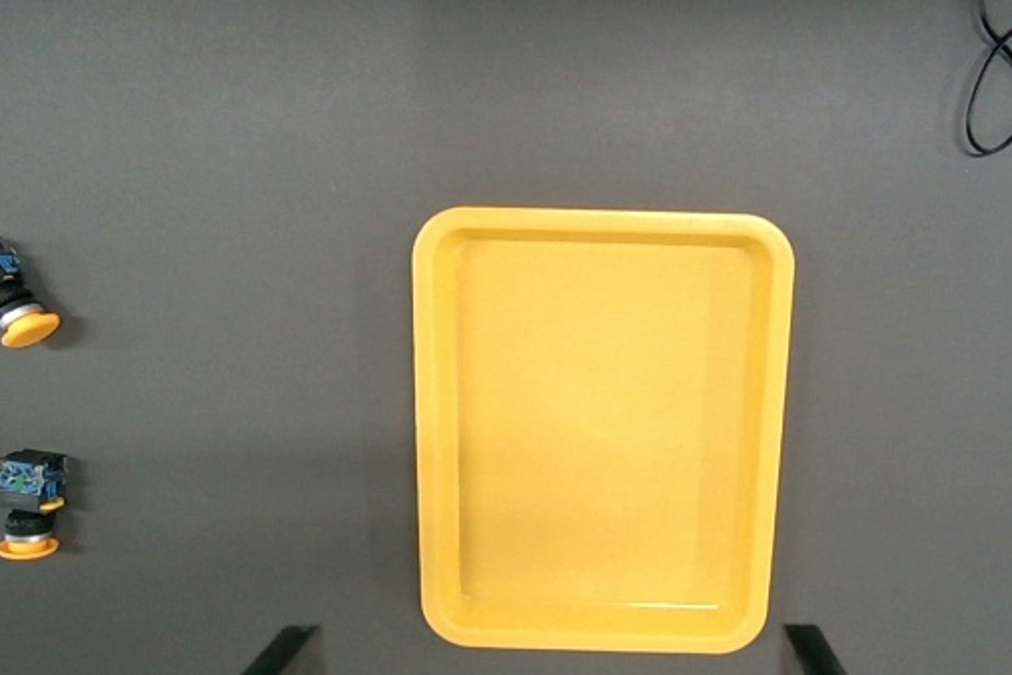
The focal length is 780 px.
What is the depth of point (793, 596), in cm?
61.8
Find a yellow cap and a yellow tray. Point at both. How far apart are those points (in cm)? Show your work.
Yellow cap: at (30, 328), depth ≈ 55.9 cm
Yellow tray: at (603, 348), depth ≈ 57.7 cm
Gap in the image plane ≈ 41.9 cm
Depth gap = 57.7 - 55.9 = 1.8 cm
Straight-line distance = √(gap in the image plane² + depth gap²) = √(41.9² + 1.8²) = 41.9 cm
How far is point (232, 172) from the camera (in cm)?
55.7
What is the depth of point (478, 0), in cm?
52.9
